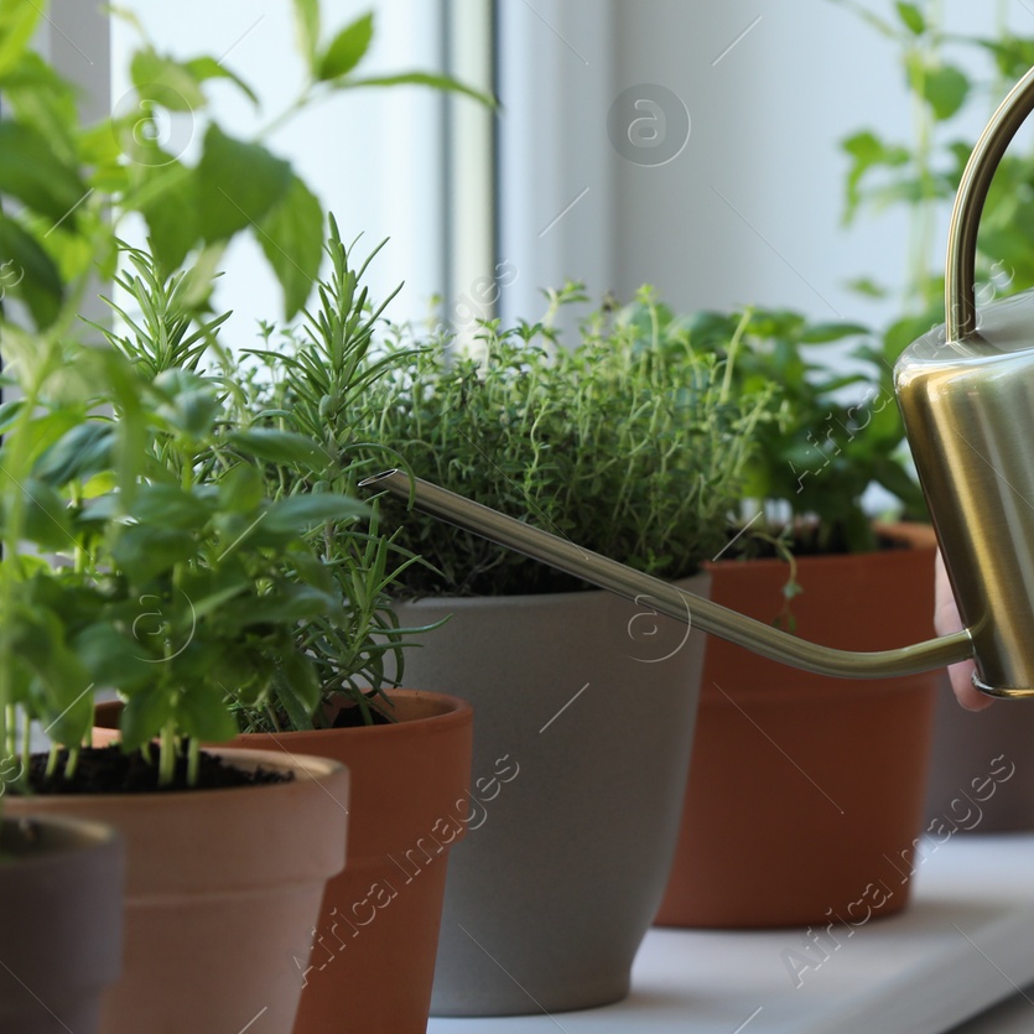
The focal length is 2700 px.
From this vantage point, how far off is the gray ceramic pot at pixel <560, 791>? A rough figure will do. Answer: 0.93 m
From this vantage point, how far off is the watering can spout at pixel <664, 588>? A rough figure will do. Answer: 0.78 m
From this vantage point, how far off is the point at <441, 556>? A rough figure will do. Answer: 0.94 m
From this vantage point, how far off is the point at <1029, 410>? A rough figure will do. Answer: 0.76 m
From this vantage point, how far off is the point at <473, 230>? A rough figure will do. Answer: 1.39 m
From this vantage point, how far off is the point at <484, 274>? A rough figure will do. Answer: 1.39 m
